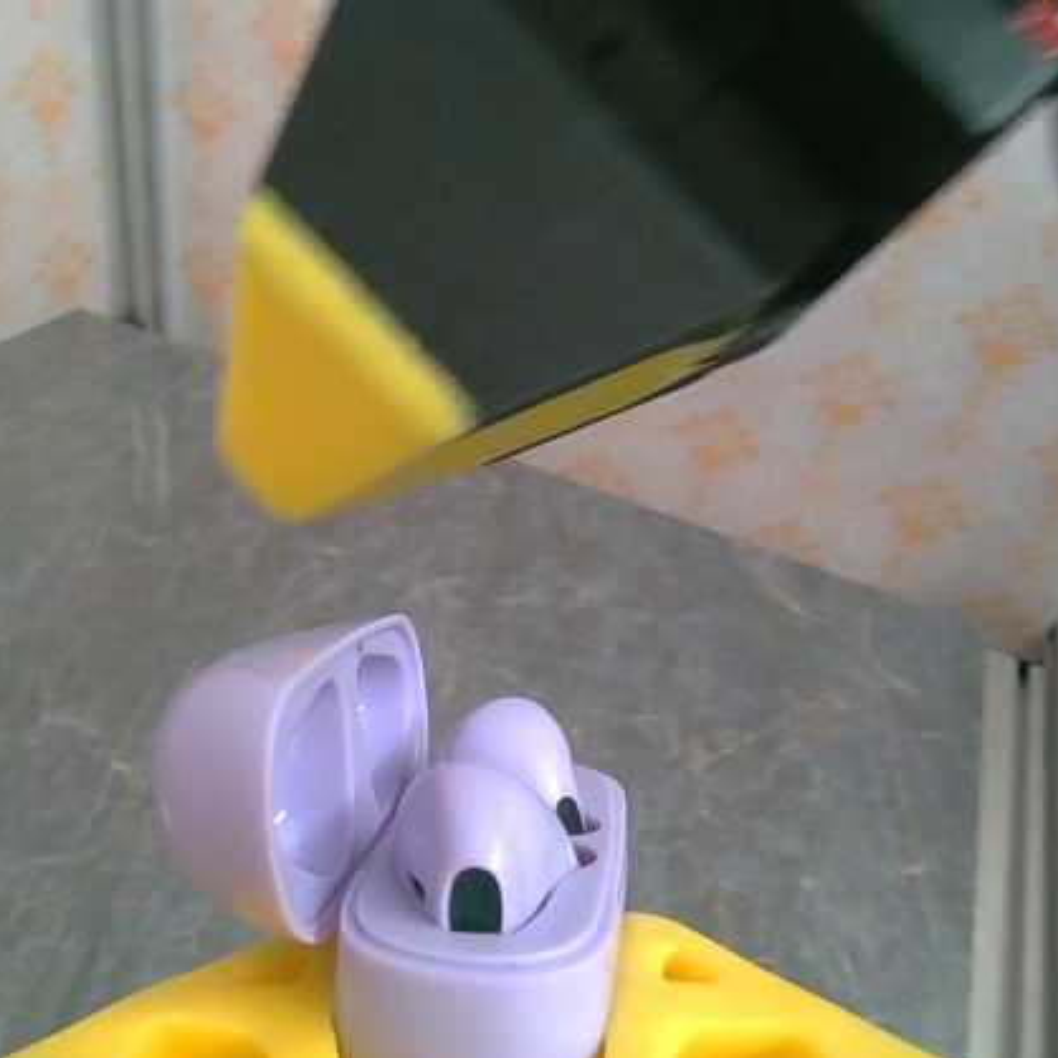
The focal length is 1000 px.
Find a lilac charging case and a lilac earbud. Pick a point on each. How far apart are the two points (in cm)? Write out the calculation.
Lilac charging case: pixel (292, 747), depth ~ 7.5 cm
Lilac earbud: pixel (479, 846), depth ~ 6.8 cm
Offset in the image plane ~ 1.5 cm
Depth offset = 7.5 - 6.8 = 0.7 cm
Straight-line distance = sqrt(offset in the image plane**2 + depth offset**2) = sqrt(1.5**2 + 0.7**2) = 1.7 cm
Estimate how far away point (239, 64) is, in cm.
69.6
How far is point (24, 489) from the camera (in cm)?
58.5
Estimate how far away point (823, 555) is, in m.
0.690
